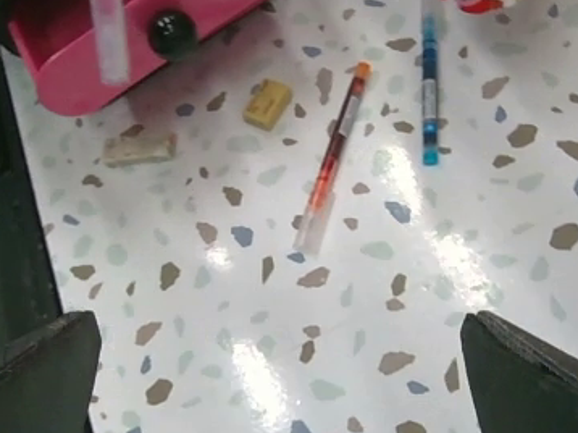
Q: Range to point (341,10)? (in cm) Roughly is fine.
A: 48 cm.
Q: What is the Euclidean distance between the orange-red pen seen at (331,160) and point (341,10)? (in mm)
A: 133 mm.
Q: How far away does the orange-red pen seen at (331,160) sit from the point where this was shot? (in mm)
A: 417 mm.
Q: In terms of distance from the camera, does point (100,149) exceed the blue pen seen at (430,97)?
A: Yes.
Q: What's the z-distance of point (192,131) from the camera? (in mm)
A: 471 mm.
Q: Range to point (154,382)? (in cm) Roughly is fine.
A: 39 cm.
